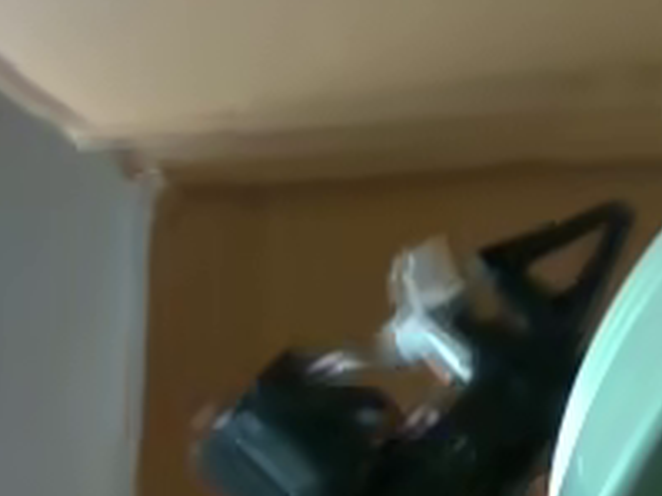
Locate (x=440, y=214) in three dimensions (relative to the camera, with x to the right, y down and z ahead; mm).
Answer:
(133, -39, 1271)

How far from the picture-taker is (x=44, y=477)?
2.40 metres

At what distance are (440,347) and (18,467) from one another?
79.01 inches

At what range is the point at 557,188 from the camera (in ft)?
4.06

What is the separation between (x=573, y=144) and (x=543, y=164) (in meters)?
0.04

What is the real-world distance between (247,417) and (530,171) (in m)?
0.81

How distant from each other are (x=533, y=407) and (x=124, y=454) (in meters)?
0.89

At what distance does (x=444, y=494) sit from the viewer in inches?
19.18

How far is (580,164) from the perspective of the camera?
1.24 metres

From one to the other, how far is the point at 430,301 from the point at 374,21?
0.56m

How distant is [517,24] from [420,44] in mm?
103

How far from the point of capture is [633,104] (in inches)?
45.91

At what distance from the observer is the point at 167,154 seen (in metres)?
1.36

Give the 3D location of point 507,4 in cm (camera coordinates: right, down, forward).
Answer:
(16.9, -23.1, 100.6)

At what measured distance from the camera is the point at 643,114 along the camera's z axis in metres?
1.18

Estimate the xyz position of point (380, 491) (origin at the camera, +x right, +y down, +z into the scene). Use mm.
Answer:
(25, 108, 495)

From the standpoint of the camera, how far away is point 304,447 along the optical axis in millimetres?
500

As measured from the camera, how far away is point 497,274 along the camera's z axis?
0.50 m
